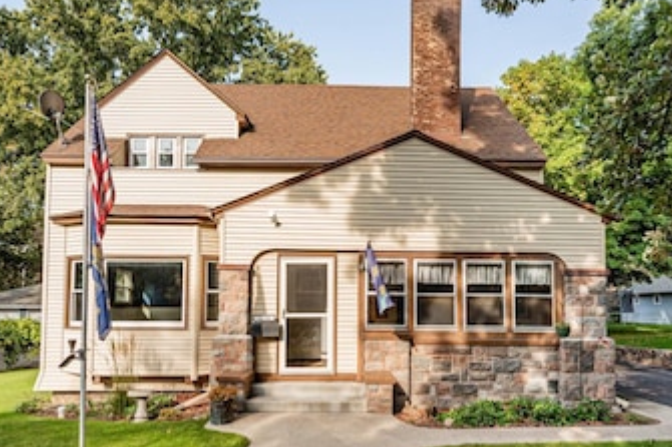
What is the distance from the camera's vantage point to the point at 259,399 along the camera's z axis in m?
9.69

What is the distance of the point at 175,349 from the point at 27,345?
10461 millimetres

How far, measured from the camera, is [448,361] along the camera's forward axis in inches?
388

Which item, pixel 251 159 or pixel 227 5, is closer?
pixel 251 159

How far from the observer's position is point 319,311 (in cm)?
1070

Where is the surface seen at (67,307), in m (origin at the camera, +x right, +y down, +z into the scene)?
(-6.13, 2.00, 12.03)

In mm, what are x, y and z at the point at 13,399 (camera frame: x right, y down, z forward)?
(-7210, 4009, 11567)

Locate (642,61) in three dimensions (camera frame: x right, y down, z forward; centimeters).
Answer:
(400, -206, 694)

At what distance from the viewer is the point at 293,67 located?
30.8m

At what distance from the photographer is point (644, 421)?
28.7 feet

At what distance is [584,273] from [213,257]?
8.00 metres

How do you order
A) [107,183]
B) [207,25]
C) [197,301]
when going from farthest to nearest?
[207,25]
[197,301]
[107,183]

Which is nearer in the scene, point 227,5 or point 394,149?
point 394,149

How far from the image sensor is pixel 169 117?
45.1 ft

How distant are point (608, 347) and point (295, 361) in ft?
20.3

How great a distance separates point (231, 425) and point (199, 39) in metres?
24.9

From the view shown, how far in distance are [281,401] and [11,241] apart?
37.5 metres

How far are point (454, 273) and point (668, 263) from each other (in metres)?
15.9

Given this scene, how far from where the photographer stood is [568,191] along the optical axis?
2232 cm

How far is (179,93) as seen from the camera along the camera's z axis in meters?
13.9

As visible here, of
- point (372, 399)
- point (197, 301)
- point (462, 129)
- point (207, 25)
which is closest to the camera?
point (372, 399)

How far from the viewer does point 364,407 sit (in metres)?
9.55
